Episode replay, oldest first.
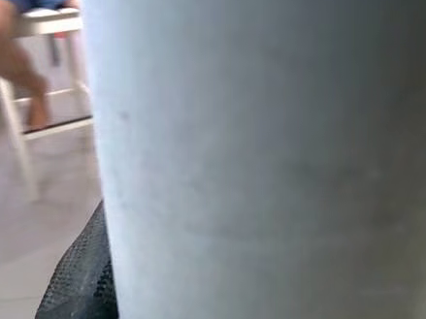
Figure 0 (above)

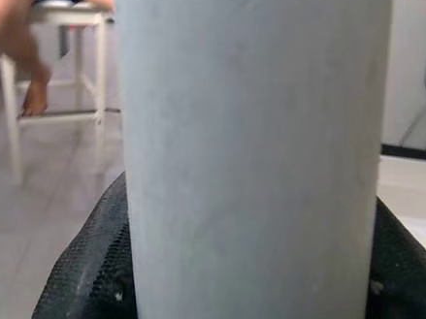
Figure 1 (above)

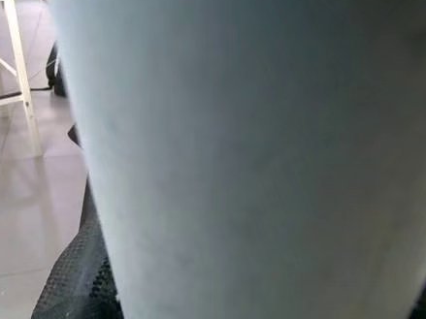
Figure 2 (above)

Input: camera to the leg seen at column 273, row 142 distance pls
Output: It's roughly 48 mm from the lens.
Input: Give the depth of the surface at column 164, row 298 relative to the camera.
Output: I'd say 62 mm.
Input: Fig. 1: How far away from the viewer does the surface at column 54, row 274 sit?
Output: It's about 65 mm away.
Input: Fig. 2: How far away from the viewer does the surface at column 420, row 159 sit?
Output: Its depth is about 51 mm.
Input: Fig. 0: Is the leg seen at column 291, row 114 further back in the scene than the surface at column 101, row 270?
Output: no
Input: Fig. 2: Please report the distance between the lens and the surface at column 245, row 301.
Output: Estimated at 61 mm.
